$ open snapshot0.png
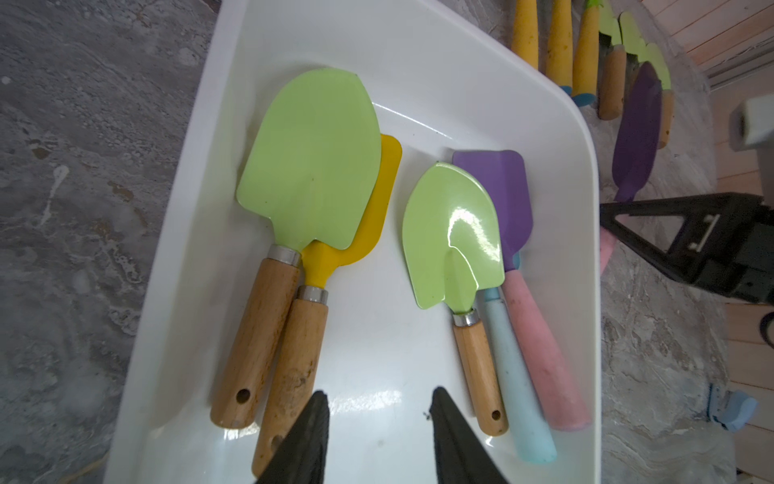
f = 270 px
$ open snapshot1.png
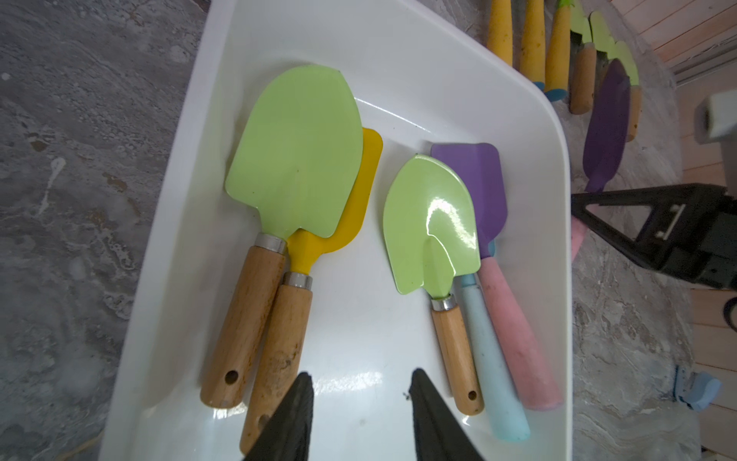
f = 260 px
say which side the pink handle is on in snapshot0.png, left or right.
right
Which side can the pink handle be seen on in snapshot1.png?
right
